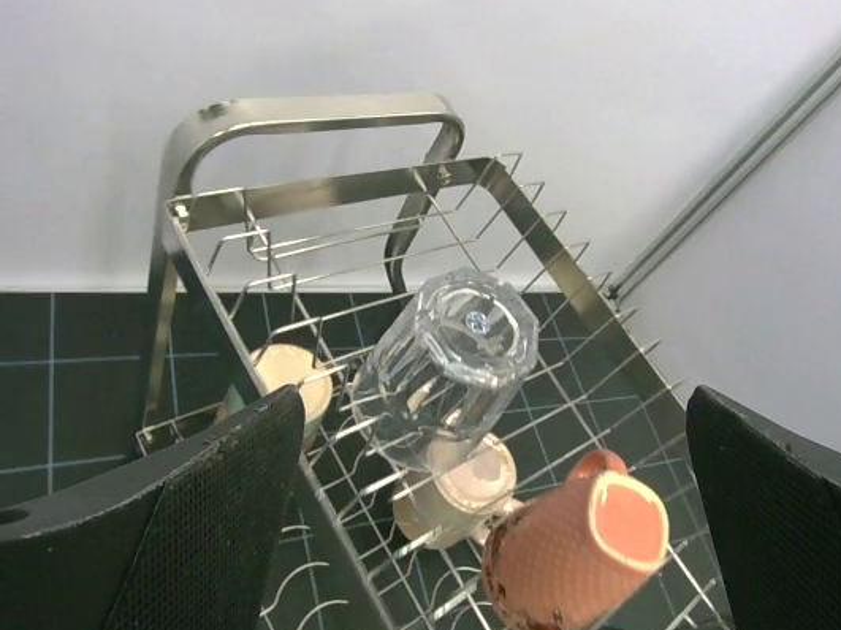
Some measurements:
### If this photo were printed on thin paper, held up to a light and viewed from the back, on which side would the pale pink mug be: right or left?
Left

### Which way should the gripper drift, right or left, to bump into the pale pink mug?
Right

